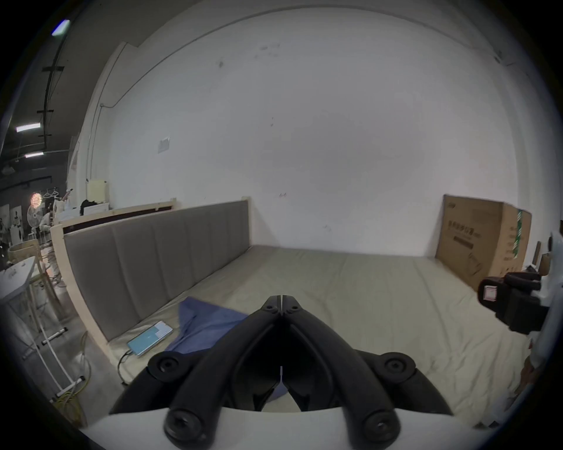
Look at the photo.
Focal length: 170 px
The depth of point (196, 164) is 132.2 cm.
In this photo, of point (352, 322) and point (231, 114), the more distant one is point (231, 114).
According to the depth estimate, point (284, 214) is 121.0 cm from the camera.
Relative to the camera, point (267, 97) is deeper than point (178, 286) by 46.8 cm.
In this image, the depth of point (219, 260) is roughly 87.6 cm.
